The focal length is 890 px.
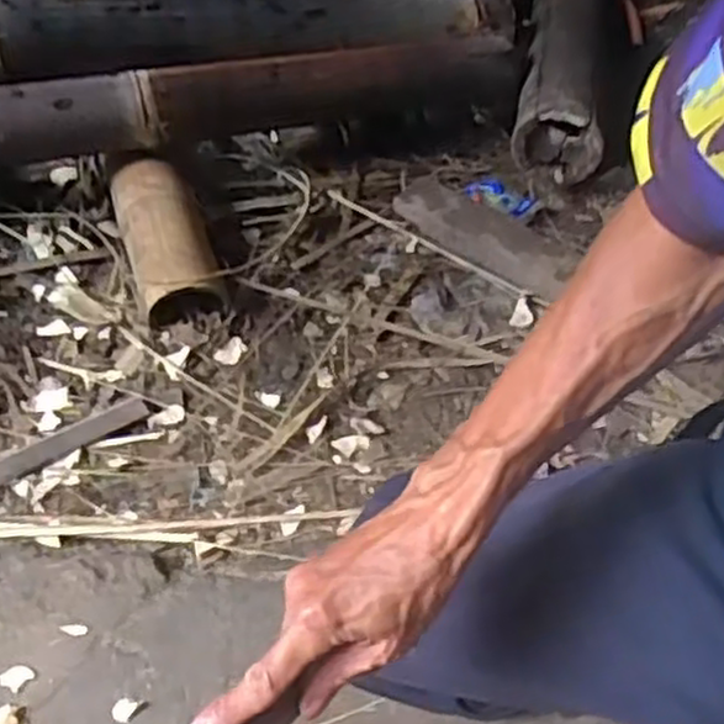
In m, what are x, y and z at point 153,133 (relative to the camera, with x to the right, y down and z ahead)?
(-0.198, -0.217, 0.889)

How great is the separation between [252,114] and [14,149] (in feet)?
0.749

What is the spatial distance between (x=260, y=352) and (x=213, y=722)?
1.576ft

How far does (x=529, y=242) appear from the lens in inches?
35.85

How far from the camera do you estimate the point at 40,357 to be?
2.695 ft

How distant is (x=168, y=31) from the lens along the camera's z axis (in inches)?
36.99

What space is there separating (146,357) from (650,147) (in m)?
0.549

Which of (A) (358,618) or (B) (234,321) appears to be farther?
(B) (234,321)

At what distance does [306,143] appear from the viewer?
1.000 metres

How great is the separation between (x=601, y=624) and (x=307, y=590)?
17.1 cm

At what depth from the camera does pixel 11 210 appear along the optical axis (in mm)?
860

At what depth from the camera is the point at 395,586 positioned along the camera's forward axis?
0.395 metres

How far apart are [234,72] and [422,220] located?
236 mm

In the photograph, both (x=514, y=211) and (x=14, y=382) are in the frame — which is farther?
(x=514, y=211)

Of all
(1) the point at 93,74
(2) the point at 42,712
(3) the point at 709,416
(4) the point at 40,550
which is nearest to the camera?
(3) the point at 709,416

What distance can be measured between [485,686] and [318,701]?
0.139 metres

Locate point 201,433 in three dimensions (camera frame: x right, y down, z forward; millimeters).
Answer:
(-139, 64, 782)

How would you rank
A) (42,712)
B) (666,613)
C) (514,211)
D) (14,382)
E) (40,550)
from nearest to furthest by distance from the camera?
(666,613), (42,712), (40,550), (14,382), (514,211)

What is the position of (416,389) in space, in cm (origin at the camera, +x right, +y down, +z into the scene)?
(5.2, 2.6, 83.3)

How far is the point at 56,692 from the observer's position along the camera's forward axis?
602 millimetres

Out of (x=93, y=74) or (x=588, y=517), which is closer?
(x=588, y=517)

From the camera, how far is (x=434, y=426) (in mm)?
800

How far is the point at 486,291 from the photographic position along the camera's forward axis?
92.5 centimetres
